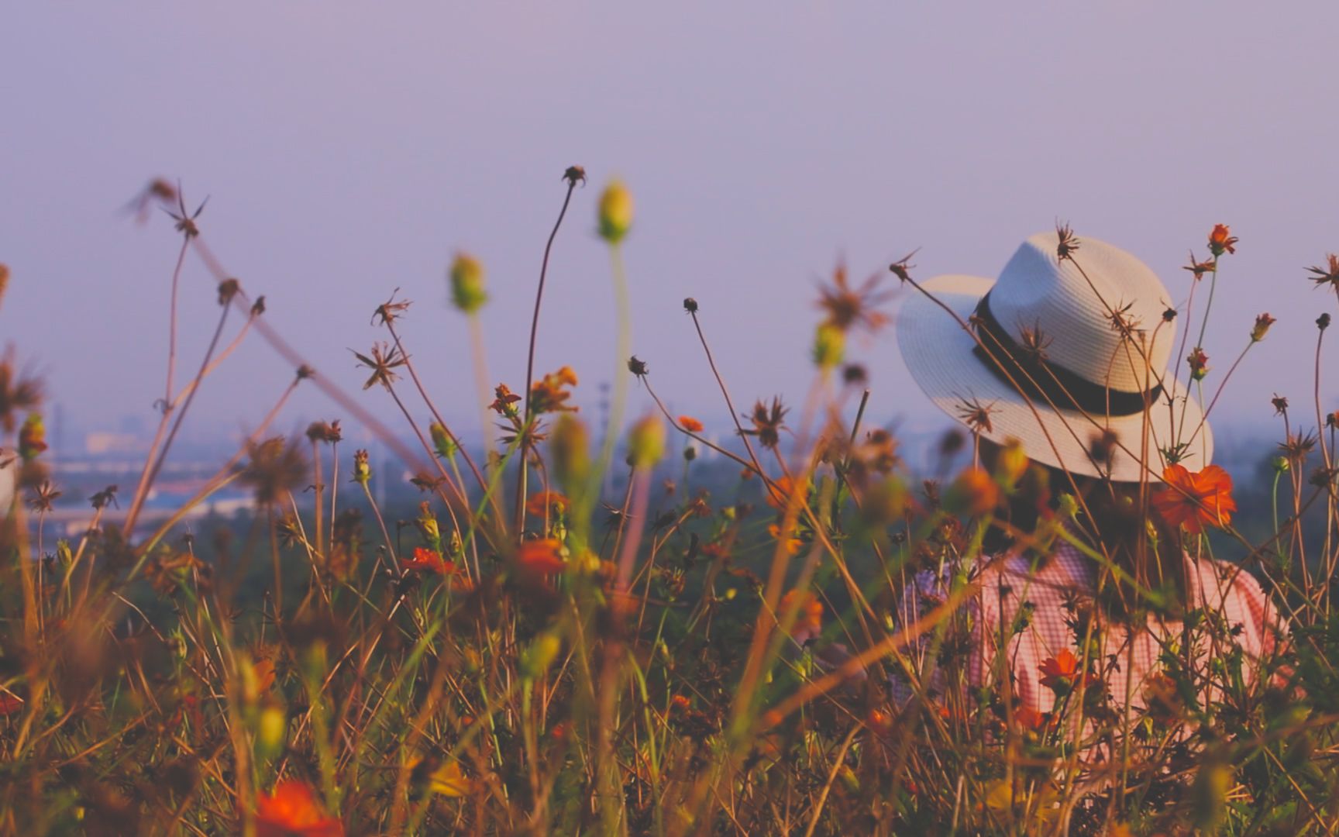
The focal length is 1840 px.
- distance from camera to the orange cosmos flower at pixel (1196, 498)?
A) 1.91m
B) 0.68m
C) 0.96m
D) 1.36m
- D
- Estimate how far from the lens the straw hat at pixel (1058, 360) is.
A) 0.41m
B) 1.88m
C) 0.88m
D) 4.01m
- B
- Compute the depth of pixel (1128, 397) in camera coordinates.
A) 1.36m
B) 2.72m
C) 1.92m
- C
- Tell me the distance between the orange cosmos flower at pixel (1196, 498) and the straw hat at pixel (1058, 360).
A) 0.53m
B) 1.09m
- A
